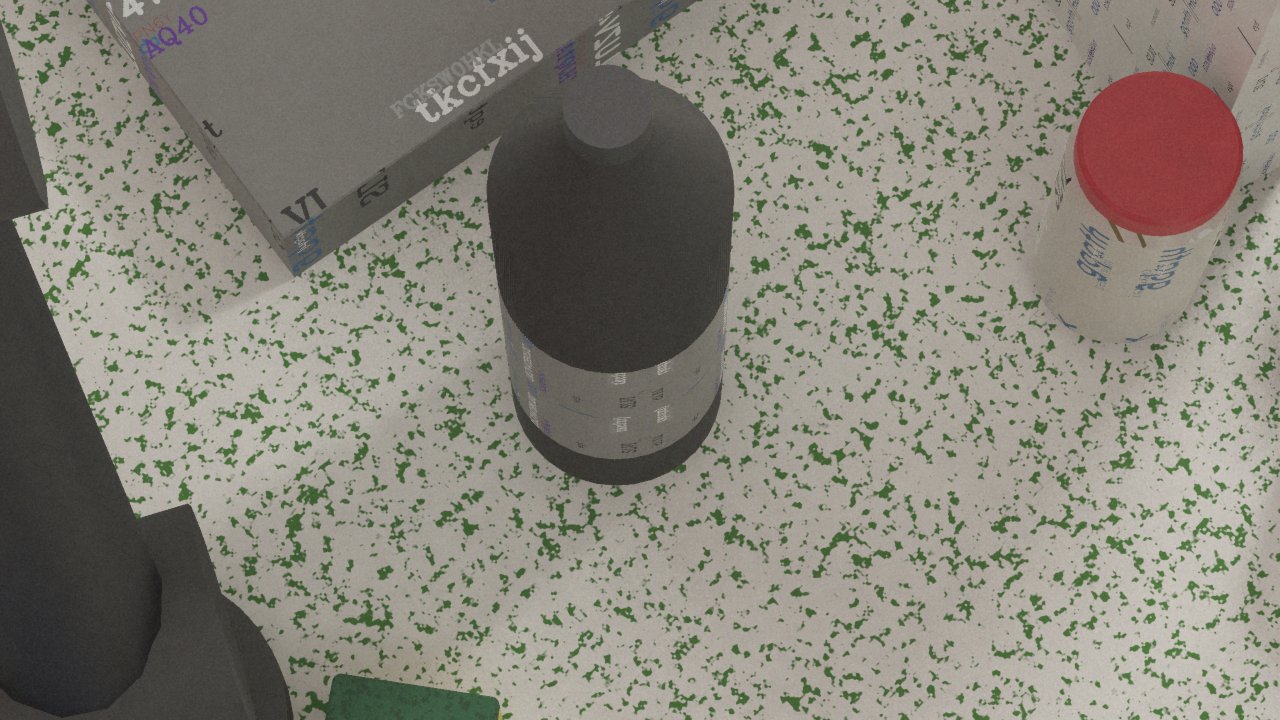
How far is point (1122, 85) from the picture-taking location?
1.325 m

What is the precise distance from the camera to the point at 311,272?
145.5 cm

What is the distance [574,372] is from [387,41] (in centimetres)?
21.8

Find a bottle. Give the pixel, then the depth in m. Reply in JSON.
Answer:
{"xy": [613, 273], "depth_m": 1.194}

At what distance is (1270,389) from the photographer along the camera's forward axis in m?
1.438

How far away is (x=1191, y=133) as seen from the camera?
4.327ft

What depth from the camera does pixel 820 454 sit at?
1430mm

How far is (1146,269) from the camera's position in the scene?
134.9 cm

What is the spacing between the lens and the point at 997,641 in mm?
1406

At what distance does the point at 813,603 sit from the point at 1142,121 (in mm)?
244

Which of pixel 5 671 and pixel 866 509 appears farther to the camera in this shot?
pixel 866 509

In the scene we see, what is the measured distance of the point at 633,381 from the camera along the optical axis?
1.290 meters

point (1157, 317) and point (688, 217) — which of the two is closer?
point (688, 217)

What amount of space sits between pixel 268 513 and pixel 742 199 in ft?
0.791

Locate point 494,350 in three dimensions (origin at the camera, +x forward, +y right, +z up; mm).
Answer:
(1444, -61, 4)

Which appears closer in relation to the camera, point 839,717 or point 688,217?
point 688,217

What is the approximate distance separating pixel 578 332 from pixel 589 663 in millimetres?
213

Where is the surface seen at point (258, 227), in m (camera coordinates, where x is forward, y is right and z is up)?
(1.455, -0.161, 0.056)
